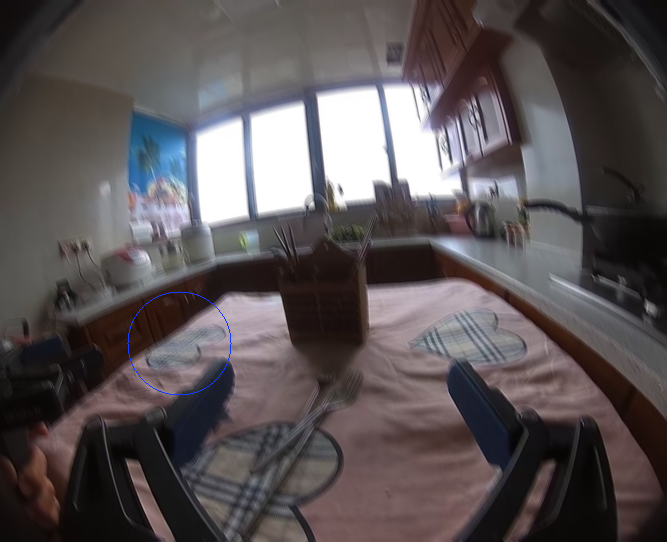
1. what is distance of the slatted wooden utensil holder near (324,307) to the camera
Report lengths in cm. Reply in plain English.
About 44.8 cm.
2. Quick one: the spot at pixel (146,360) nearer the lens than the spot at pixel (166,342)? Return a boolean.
true
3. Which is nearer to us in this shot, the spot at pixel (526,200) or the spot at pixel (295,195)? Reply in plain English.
The spot at pixel (526,200), it seems.
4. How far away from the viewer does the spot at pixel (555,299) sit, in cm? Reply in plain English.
Maybe 36.3 cm.
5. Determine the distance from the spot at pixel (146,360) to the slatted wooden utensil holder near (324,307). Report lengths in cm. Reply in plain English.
About 38.9 cm apart.
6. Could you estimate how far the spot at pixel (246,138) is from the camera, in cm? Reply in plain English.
Somewhere near 213.6 cm.
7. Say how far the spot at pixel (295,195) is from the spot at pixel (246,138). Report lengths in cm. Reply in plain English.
approx 82.6 cm
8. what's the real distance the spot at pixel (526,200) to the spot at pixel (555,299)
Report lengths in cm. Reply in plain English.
107.5 cm
